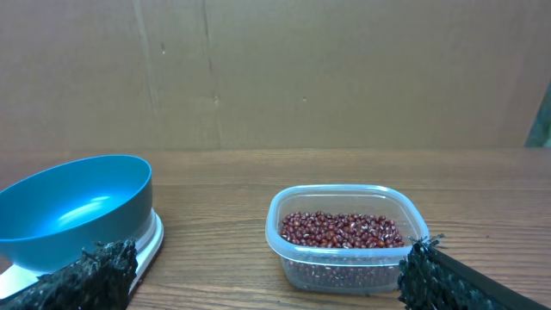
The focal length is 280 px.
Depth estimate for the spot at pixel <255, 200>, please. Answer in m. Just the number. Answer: 0.456
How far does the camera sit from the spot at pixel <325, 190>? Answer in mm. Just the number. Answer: 344
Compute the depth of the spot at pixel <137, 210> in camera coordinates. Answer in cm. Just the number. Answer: 30.2
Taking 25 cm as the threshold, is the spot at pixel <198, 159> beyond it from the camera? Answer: Yes
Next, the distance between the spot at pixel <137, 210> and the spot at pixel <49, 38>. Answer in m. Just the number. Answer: 0.530
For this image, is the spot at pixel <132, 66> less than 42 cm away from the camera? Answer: No
